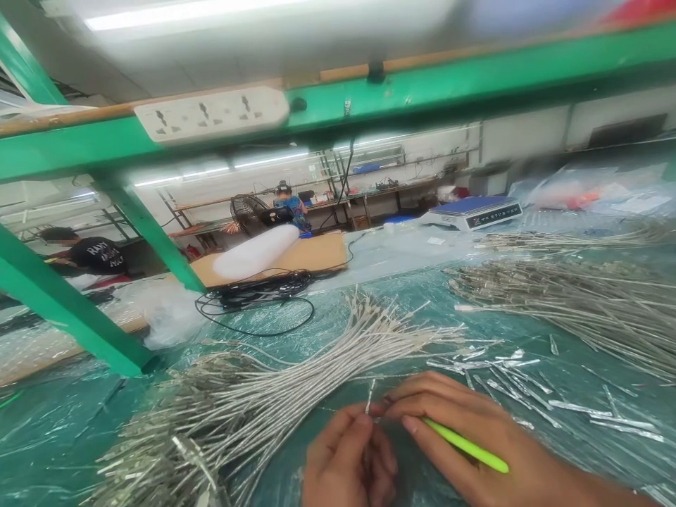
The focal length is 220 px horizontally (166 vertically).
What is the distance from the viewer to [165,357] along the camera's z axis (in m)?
0.456

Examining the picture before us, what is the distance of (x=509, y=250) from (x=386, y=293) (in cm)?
42.5

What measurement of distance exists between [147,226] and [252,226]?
0.706 metres

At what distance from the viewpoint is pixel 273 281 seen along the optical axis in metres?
0.710

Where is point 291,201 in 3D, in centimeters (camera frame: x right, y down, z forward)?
(-53.8, -78.1, 249.3)

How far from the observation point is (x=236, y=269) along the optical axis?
2.480 feet

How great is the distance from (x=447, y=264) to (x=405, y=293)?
21.2 cm

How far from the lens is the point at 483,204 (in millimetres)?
967

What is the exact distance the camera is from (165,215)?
3.150m

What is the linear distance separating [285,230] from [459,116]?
848mm

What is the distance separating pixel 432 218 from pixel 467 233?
223 mm

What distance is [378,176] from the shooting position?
3401 millimetres

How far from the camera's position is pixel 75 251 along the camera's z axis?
2422 millimetres

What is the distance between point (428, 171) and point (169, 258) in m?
3.896

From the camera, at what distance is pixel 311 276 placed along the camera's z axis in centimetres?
71.2

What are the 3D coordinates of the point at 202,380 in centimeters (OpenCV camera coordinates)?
(-23.7, 29.3, 36.8)

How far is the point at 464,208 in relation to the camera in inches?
36.75

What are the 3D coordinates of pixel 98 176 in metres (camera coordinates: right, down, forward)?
(-0.597, -0.254, 0.512)
